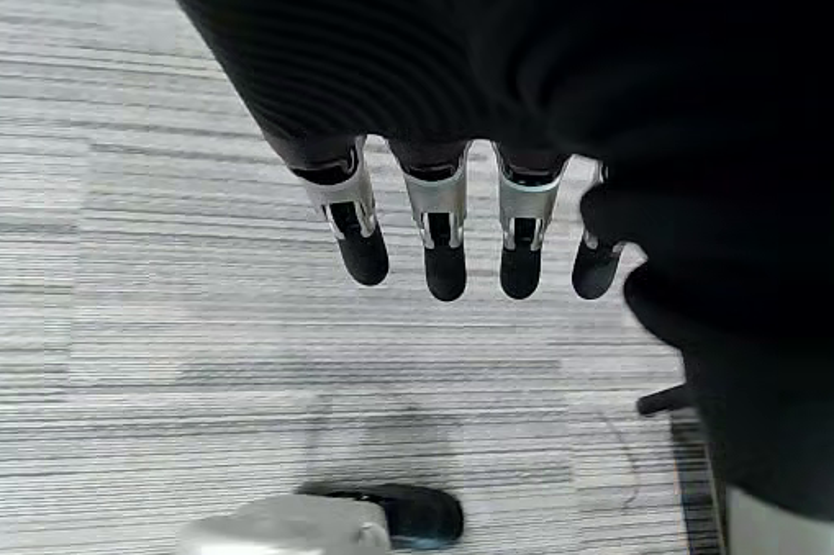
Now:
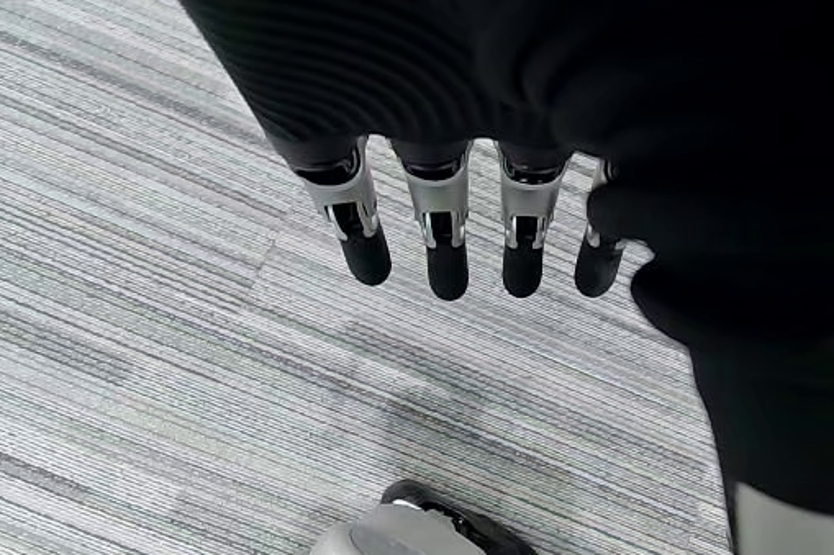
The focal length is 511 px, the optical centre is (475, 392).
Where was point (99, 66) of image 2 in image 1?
out of view
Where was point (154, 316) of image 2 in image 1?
out of view
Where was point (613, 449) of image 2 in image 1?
[476, 379]
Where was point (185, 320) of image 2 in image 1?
[14, 428]
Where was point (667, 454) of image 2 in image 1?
[523, 364]
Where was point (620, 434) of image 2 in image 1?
[477, 364]
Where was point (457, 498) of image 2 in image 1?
[357, 479]
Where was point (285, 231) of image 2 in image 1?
[80, 303]
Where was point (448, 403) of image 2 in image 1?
[313, 400]
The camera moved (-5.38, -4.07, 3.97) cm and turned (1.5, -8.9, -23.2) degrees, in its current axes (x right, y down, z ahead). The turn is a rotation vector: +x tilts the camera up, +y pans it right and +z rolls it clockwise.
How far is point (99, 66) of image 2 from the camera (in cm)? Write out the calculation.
Match in image 1: out of view, so can't triangulate
Depth: about 54.0 cm
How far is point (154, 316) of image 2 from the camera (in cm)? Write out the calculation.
Match in image 1: out of view, so can't triangulate
Depth: about 51.9 cm
